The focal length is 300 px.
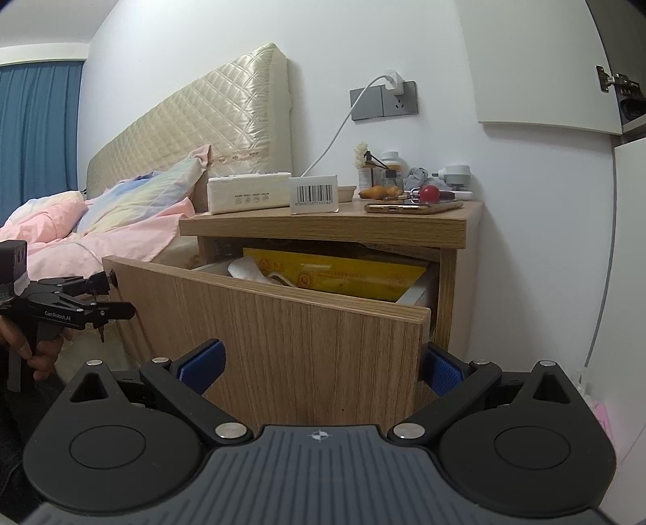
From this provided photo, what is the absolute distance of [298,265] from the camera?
380mm

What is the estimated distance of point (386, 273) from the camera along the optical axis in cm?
33.1

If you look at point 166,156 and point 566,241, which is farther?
point 166,156

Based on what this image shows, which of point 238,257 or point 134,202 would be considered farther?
point 134,202

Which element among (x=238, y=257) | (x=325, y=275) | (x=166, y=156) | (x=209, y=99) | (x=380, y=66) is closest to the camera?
(x=325, y=275)

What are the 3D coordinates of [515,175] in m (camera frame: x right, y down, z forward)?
(0.421, -0.204, 0.527)

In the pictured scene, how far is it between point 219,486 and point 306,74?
2.958 feet

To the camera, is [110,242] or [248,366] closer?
[248,366]

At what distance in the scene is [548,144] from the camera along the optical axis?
0.46 m

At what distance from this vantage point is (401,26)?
0.55 m

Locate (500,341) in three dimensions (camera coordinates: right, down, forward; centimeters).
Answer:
(44.0, 17.1, 62.9)

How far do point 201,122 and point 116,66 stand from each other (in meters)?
1.43

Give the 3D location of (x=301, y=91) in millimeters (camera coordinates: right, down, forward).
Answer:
(-51, -504, 746)

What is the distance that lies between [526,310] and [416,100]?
55.1cm

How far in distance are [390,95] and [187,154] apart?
2.094 ft

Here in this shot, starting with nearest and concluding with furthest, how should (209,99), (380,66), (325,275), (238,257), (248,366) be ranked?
1. (248,366)
2. (325,275)
3. (238,257)
4. (380,66)
5. (209,99)

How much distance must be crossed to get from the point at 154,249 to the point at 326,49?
26.59 inches

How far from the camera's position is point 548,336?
21.81 inches

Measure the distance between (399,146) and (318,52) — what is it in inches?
14.47

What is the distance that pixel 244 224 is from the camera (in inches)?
13.78

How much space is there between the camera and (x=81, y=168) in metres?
2.00

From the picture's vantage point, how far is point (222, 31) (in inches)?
32.17

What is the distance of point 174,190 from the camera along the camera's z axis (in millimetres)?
721
